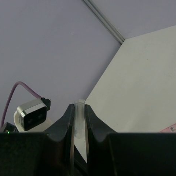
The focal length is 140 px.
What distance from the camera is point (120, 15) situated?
2.510 feet

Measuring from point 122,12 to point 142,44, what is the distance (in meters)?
0.193

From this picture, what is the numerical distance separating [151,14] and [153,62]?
0.778 ft

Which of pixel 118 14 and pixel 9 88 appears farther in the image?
pixel 118 14

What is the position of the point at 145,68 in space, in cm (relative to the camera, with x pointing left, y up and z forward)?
(-24.1, 8.3, 61.5)

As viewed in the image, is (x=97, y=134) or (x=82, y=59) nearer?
(x=97, y=134)

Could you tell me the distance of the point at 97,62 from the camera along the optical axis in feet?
2.828

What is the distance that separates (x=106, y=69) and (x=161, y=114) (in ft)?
1.530

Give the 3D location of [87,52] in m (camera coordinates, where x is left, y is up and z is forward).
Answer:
(0.002, 0.202, 0.823)

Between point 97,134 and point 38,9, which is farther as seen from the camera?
point 38,9

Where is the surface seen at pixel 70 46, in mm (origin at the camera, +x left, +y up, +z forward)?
(92, 223, 770)

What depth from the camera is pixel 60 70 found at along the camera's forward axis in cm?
75.5

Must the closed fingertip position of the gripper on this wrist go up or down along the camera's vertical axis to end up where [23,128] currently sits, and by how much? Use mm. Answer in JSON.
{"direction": "down", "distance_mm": 45}

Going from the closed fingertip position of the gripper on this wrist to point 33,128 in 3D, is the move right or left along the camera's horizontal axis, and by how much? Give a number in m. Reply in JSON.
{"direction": "left", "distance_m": 0.084}

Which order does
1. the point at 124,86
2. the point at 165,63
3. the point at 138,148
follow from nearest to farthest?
the point at 138,148, the point at 165,63, the point at 124,86

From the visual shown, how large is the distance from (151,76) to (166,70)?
0.173 feet

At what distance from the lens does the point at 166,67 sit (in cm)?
53.2

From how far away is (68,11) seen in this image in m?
0.743

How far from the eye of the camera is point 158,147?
33 millimetres

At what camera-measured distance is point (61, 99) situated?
77.2cm

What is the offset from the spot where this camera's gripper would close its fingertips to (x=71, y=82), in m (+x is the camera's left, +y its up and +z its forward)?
(0.084, 0.054, 0.642)

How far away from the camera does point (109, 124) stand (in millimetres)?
568

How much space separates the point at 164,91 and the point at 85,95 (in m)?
0.451

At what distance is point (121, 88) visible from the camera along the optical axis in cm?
65.2

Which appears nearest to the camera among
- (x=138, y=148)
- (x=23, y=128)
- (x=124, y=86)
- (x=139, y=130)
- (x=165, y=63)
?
(x=138, y=148)

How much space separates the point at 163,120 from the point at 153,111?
0.151ft

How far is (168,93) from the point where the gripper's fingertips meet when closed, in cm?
41.1
